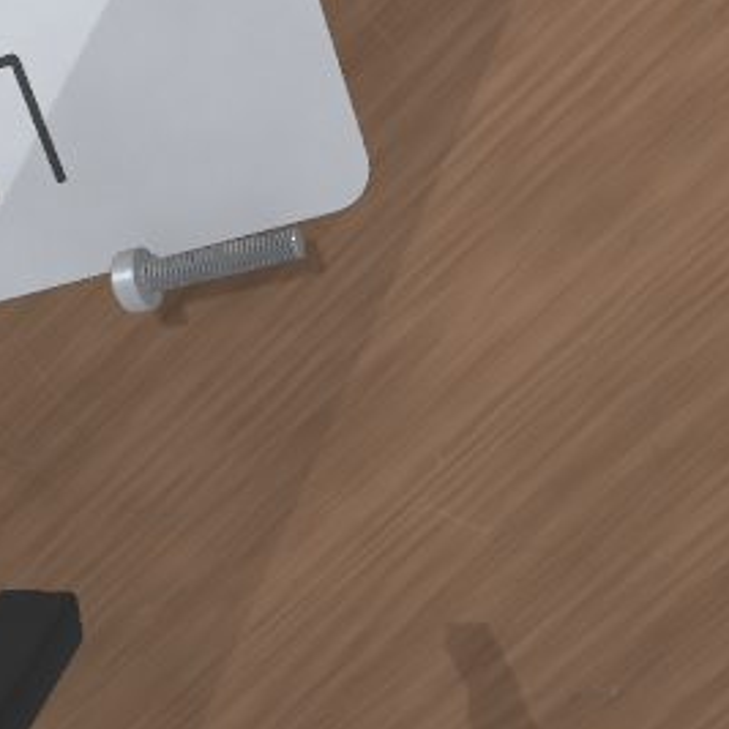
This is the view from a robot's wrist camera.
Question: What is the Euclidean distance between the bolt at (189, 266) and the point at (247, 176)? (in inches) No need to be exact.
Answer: 1

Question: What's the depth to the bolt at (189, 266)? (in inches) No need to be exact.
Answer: 9

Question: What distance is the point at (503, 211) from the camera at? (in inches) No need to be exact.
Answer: 9

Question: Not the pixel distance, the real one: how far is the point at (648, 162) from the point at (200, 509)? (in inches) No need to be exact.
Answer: 6

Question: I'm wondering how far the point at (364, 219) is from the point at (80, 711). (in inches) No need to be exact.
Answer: 7

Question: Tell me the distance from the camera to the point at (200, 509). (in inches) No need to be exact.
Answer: 11

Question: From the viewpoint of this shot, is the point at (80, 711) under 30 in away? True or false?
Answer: True

